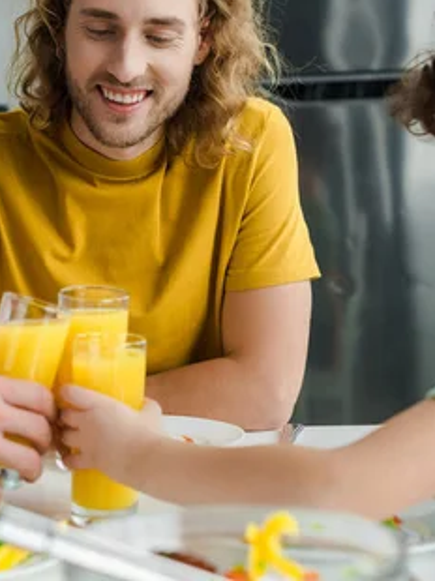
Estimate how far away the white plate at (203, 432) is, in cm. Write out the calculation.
Endpoints: (162, 425), (243, 438)
Physical size ≈ 9.1 cm
Apparent size = √((243 - 162)² + (438 - 425)²) = 82 px
Focal length ≈ 1310 px
Distance from the camera = focal length × physical size / apparent size = 1310 × 9.1 / 82 = 145.4 cm
